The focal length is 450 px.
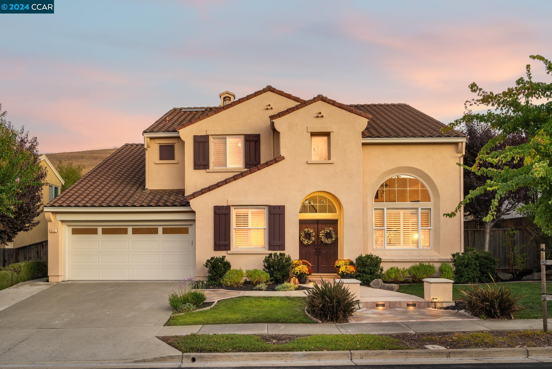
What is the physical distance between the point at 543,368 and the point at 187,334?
6837 mm

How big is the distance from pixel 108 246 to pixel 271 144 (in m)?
7.77

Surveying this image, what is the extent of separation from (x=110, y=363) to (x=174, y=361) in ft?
3.83

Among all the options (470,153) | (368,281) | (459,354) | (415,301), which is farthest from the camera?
(470,153)

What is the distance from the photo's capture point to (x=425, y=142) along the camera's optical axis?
696 inches

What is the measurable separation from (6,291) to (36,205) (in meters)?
6.99

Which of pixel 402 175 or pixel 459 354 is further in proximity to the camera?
pixel 402 175

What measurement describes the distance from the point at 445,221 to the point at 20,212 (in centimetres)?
1862

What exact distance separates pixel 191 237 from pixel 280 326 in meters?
8.43

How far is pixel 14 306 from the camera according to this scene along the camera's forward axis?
1360cm

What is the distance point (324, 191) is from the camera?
17328 millimetres

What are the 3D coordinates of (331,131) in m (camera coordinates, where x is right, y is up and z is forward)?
(2.12, 2.02, 17.28)

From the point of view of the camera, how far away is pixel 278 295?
14.1 m

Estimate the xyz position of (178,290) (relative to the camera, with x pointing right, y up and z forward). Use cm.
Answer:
(-334, -361, 1536)

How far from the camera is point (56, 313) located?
12.6 metres

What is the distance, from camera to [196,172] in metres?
18.6

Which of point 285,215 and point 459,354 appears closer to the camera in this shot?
point 459,354

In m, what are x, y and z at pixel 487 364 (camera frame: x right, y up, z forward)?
(3.83, -3.26, 8.15)

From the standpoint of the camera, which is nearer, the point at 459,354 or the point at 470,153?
the point at 459,354

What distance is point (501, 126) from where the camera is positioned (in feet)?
41.0

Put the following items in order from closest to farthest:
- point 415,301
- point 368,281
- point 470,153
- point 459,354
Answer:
1. point 459,354
2. point 415,301
3. point 368,281
4. point 470,153

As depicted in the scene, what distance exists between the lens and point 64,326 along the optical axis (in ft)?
36.4

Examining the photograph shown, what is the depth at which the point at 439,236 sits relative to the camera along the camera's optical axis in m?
17.7
